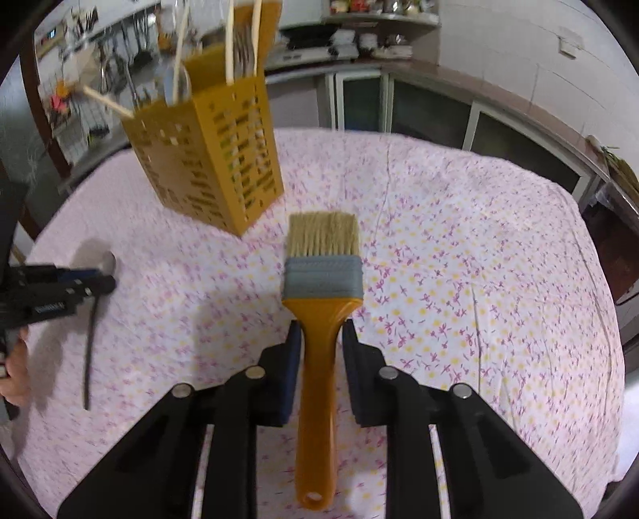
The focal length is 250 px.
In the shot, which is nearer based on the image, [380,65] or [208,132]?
[208,132]

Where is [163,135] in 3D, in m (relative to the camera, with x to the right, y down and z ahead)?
(-0.128, -0.104, 0.152)

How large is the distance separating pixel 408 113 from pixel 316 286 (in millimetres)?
1239

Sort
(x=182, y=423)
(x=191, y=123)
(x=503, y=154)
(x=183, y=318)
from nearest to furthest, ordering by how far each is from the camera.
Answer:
1. (x=182, y=423)
2. (x=191, y=123)
3. (x=183, y=318)
4. (x=503, y=154)

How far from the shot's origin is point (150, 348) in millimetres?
150

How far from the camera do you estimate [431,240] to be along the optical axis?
0.19m

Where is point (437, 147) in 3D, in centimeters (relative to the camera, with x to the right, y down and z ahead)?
(16.3, -16.1, 28.9)

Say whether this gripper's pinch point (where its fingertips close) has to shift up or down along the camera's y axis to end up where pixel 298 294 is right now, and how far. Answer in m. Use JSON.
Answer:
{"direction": "up", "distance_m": 0.021}

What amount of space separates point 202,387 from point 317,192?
199 millimetres

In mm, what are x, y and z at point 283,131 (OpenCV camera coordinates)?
(-57, -206, 345)

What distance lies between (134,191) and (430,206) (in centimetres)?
41.1

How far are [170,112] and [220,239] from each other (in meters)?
0.12

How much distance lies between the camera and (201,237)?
21.6 cm

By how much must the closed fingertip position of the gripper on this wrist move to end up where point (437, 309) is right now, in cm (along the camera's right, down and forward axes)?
(7.8, -0.4, 2.3)

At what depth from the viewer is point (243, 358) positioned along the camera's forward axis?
14.5cm

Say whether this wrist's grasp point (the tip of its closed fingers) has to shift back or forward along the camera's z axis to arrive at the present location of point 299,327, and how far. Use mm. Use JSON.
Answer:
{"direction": "back", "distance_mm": 23}

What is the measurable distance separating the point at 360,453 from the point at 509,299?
15.1cm

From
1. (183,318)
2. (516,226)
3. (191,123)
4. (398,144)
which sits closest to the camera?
(191,123)

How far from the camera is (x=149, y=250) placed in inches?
8.39

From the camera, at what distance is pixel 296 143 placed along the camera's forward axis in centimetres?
31.0

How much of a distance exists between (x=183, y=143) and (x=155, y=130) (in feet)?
0.14

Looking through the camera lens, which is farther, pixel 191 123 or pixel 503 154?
pixel 503 154

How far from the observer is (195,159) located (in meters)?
0.16

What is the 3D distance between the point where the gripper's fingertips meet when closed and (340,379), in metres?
0.04

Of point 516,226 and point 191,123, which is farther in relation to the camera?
point 516,226

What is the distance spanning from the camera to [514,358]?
12.0 centimetres

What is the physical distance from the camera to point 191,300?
17.4cm
